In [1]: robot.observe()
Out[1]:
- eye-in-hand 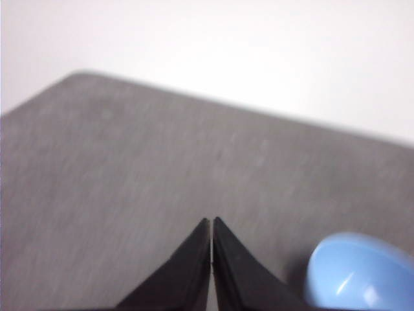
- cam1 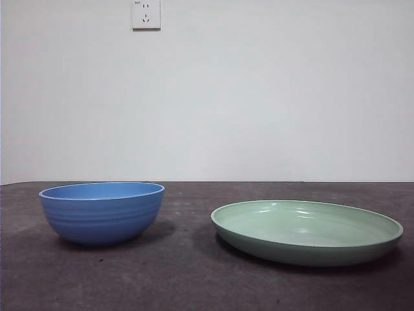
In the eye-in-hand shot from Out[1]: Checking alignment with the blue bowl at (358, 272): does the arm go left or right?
right
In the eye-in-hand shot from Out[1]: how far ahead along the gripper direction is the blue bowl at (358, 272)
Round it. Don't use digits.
fifteen centimetres
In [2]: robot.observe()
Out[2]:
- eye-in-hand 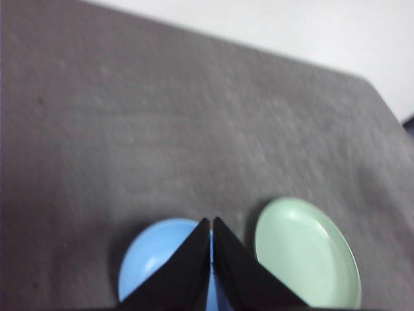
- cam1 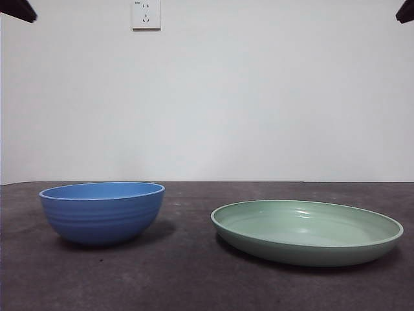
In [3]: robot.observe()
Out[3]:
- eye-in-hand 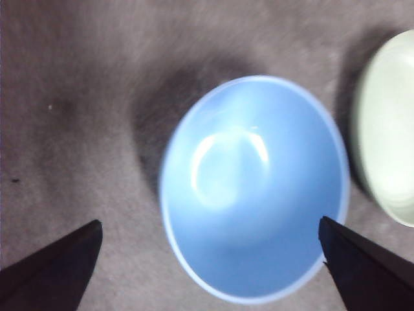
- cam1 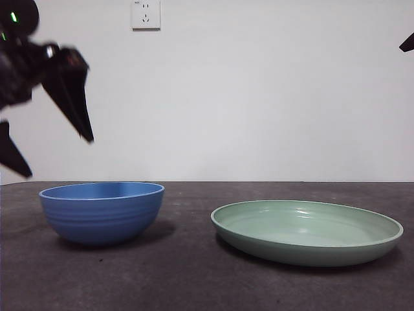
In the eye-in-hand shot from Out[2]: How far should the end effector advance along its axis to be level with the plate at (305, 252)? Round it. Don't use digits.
twenty-nine centimetres
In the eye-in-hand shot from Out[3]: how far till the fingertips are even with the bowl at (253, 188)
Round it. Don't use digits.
eleven centimetres
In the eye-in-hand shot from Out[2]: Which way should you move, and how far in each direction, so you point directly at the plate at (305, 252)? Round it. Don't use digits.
fifteen centimetres to the right / twenty-four centimetres down
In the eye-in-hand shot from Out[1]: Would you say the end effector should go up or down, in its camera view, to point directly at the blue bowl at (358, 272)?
down
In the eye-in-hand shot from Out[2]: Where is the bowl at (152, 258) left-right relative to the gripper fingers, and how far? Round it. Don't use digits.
seven centimetres to the left
